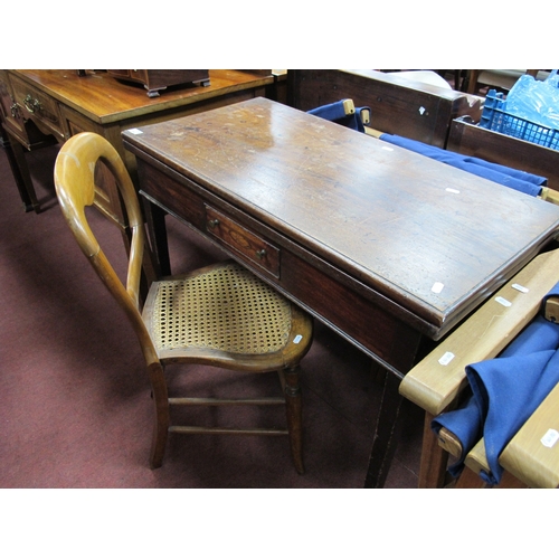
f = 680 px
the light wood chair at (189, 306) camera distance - 1.56 metres
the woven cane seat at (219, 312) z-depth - 1.55 metres
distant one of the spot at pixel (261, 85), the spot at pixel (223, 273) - The spot at pixel (261, 85)
